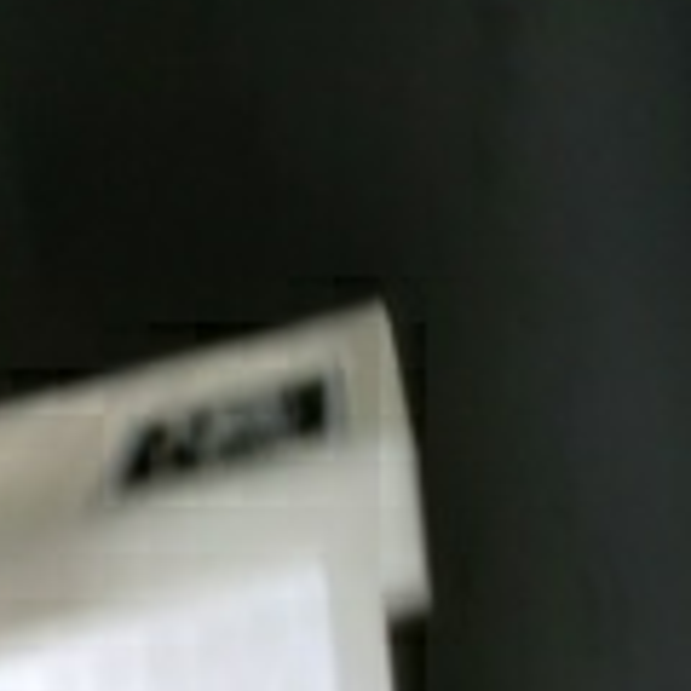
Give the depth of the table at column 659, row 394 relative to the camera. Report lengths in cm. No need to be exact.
around 12 cm

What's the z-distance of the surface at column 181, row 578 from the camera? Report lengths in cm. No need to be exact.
around 8 cm

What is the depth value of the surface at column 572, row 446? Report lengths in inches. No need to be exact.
around 5 in

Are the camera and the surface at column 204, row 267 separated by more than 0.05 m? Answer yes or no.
yes

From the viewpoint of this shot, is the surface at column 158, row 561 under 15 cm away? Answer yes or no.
yes

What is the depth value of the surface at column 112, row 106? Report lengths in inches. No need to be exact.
around 5 in

